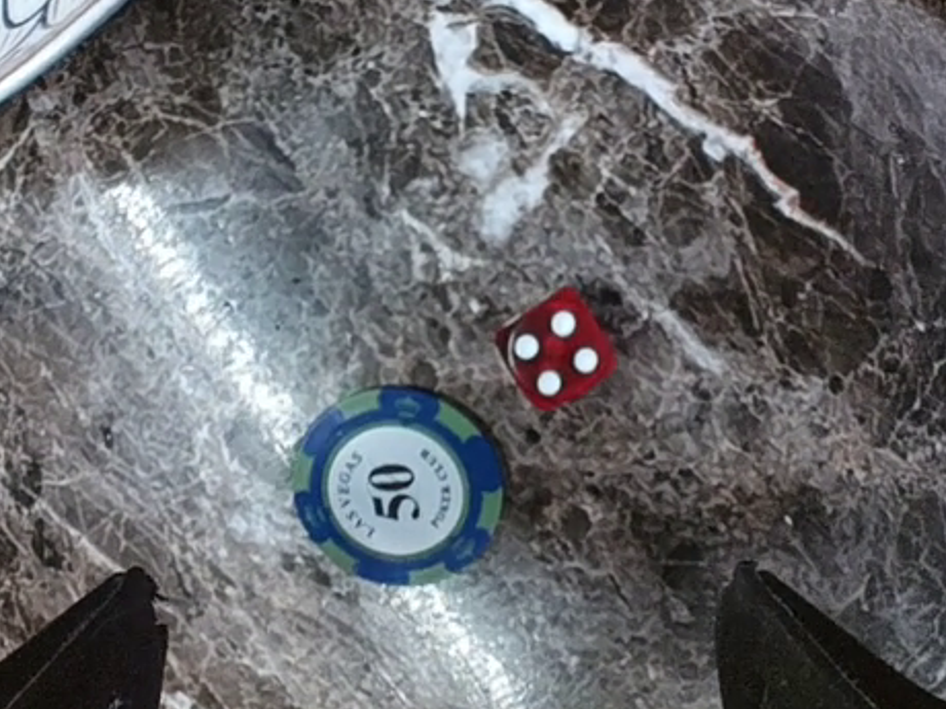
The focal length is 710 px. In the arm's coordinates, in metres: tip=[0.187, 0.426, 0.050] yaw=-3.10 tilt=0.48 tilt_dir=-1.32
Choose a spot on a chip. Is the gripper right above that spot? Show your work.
Chip: at (395, 469)
Spot straight below the gripper: (458, 545)
Gap right in the image ≈ -0.011 m
Gap up in the image ≈ 0.015 m
Image right, in the arm's axes = (cos(yaw), sin(yaw)) = (cos(-3.10), sin(-3.10)) = (-0.999, -0.042)
Image up, in the arm's axes = (-sin(yaw), cos(yaw)) = (0.042, -0.999)
Move = gap right * image right + gap up * image up = -0.011 * (-0.999, -0.042) + 0.015 * (0.042, -0.999) = (0.012, -0.015) m
Target = tip + move = (0.187, 0.426) + (0.012, -0.015) = (0.199, 0.411) m
Length of the move = sqrt(0.012^2 + (-0.015)^2) = 0.019 m
Lined up (within 0.02 m)? 0.019 < 0.02, so yes
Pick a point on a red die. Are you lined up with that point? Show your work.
Red die: at (554, 346)
Spot straight below the gripper: (458, 545)
Gap right in the image ≈ 0.017 m
Gap up in the image ≈ 0.039 m
Image right, in the arm's axes = (cos(yaw), sin(yaw)) = (cos(-3.10), sin(-3.10)) = (-0.999, -0.042)
Image up, in the arm's axes = (-sin(yaw), cos(yaw)) = (0.042, -0.999)
Move = gap right * image right + gap up * image up = 0.017 * (-0.999, -0.042) + 0.039 * (0.042, -0.999) = (-0.015, -0.040) m
Target = tip + move = (0.187, 0.426) + (-0.015, -0.040) = (0.172, 0.386) m
Length of the move = sqrt((-0.015)^2 + (-0.040)^2) = 0.043 m
Lined up (within 0.02 m)? 0.043 >= 0.02, so no
